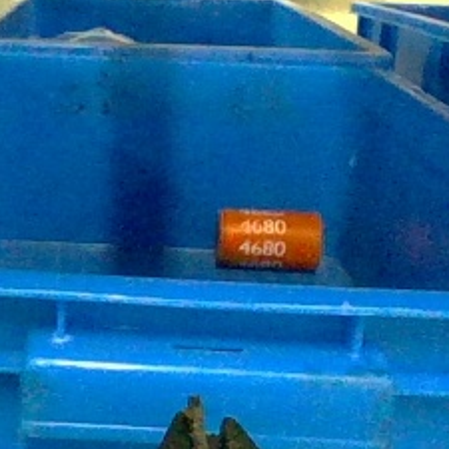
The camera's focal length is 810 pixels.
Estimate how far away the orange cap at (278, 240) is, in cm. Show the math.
Physical size: about 7.9 cm
Edge pixels: (218, 238), (322, 242)
Size in pixels = sqrt((322 - 218)^2 + (242 - 238)^2) = 104 px
Depth = focal length * physical size / size in pixels = 810 * 7.9 / 104 = 61.5 cm
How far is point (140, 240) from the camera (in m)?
0.662
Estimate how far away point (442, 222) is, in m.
0.450
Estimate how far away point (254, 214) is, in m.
0.618
